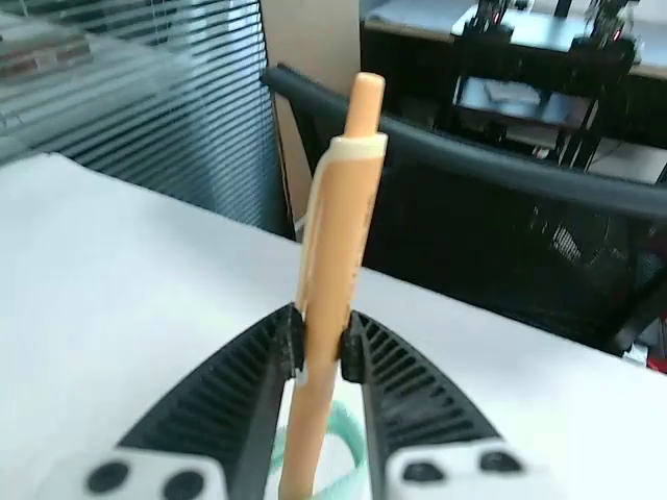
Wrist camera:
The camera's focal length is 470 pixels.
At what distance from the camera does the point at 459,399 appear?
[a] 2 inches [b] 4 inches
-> [b] 4 inches
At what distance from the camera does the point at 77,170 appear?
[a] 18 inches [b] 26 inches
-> [b] 26 inches
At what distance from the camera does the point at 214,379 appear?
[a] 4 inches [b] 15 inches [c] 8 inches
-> [a] 4 inches
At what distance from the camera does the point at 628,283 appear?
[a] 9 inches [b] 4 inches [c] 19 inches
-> [c] 19 inches
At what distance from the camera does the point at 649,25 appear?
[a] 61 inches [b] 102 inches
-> [a] 61 inches
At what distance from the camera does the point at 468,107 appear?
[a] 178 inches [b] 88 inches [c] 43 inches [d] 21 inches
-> [c] 43 inches
